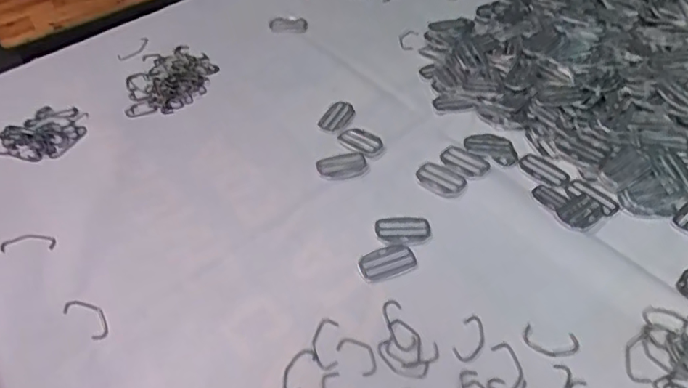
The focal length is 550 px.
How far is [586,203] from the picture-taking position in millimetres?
474

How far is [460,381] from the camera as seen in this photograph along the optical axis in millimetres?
379

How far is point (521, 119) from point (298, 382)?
33.8cm

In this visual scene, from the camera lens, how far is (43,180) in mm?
509

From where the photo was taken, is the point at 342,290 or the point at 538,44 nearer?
the point at 342,290

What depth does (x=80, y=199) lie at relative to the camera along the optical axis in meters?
0.49

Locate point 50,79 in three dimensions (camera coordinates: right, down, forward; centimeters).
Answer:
(-34.1, -13.3, 63.7)

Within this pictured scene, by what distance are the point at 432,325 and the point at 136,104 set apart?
0.37 m

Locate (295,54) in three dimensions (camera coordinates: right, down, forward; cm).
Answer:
(-5.8, -16.5, 64.7)

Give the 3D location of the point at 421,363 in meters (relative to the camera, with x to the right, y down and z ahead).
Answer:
(0.055, 0.120, 0.388)

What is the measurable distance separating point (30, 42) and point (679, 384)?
1.05m

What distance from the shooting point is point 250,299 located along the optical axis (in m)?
0.42

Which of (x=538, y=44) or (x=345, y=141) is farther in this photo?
(x=538, y=44)

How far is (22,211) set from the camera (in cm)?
47.5

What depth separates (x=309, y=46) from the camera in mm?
648

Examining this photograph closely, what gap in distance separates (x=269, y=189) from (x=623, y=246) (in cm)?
30.6

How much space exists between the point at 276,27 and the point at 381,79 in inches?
6.75

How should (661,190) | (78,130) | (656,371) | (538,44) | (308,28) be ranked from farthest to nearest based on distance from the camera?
1. (308,28)
2. (538,44)
3. (78,130)
4. (661,190)
5. (656,371)

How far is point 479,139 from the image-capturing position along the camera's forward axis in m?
0.54

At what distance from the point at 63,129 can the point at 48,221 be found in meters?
0.11

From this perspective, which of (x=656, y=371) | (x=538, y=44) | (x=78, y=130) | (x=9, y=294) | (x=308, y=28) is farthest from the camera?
(x=308, y=28)

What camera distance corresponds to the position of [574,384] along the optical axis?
0.38 m

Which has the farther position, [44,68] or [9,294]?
[44,68]
